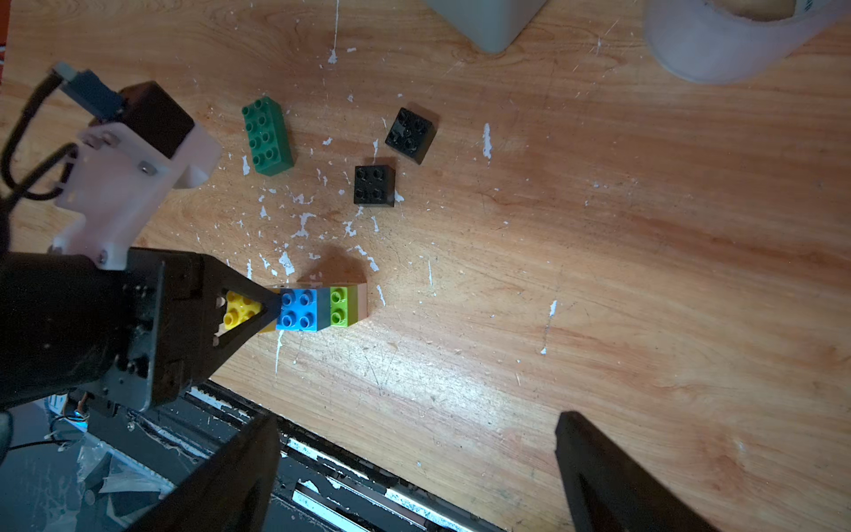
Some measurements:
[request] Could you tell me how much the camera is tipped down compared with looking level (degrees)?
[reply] 76 deg
